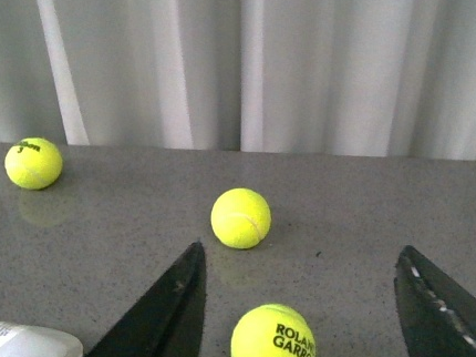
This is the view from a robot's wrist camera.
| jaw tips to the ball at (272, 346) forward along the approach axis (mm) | 139 |
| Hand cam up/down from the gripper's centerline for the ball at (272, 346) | down |
